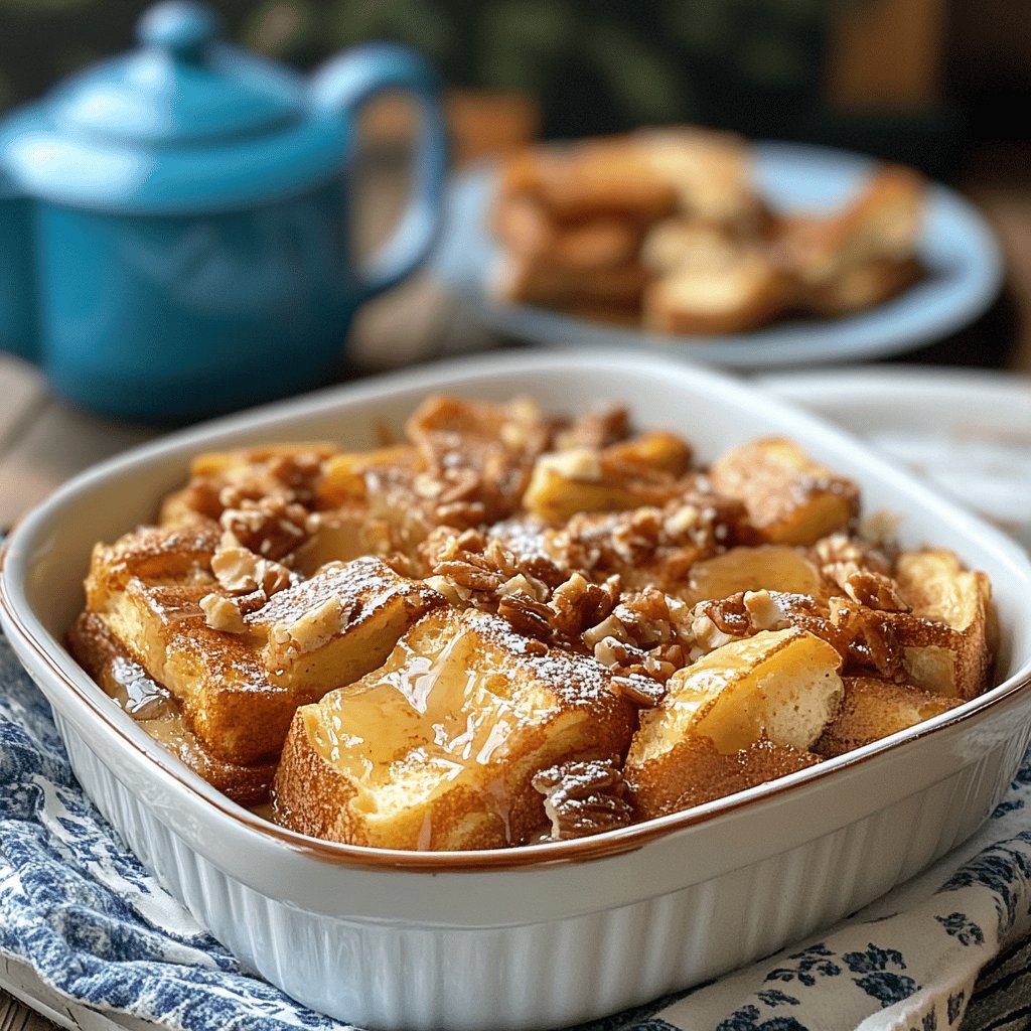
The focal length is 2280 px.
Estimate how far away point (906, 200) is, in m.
0.879
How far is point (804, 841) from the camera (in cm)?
45.8
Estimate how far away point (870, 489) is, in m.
0.582
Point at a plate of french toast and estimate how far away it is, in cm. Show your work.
Position in the image: (715, 251)
Edge pixels: (442, 234), (999, 267)
Span in the image = sqrt((999 - 442)^2 + (267 - 234)^2) = 558 px
Actual span ≈ 21.3 cm
Depth = focal length * actual span / span in the image = 2280 * 21.3 / 558 = 87.0 cm
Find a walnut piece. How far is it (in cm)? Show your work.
Position in the image: (584, 797)
Edge pixels: (533, 785), (629, 803)
Span in the image = sqrt((629 - 533)^2 + (803 - 785)^2) = 98 px
Actual span ≈ 1.9 cm
Depth = focal length * actual span / span in the image = 2280 * 1.9 / 98 = 44.2 cm
